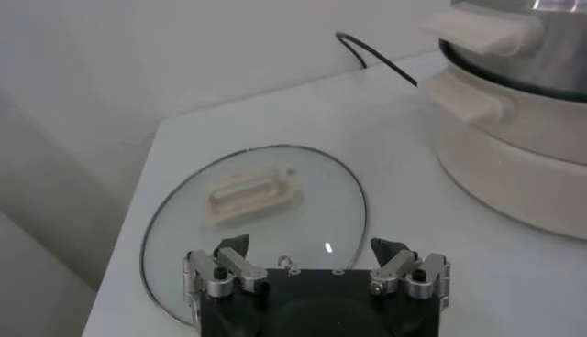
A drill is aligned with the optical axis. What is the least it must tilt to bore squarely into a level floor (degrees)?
50
